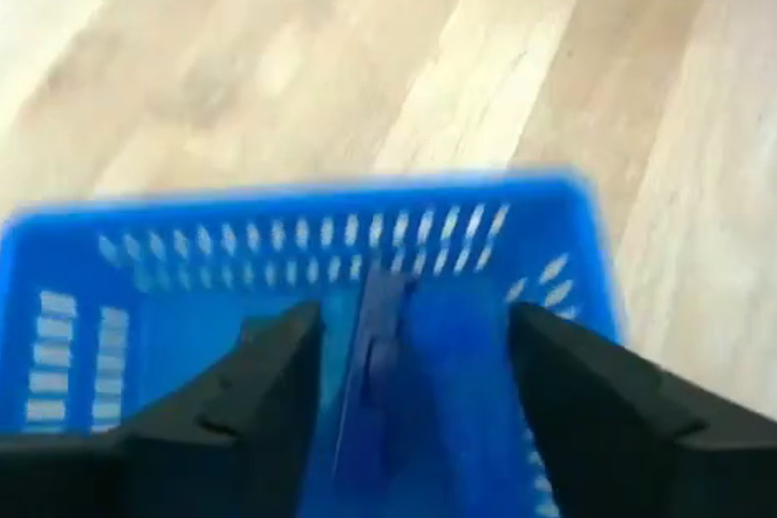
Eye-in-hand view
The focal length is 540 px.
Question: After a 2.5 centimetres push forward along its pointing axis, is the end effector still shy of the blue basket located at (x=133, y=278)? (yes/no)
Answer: Yes.

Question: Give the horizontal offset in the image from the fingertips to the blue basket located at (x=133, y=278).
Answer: Left by 83 millimetres.

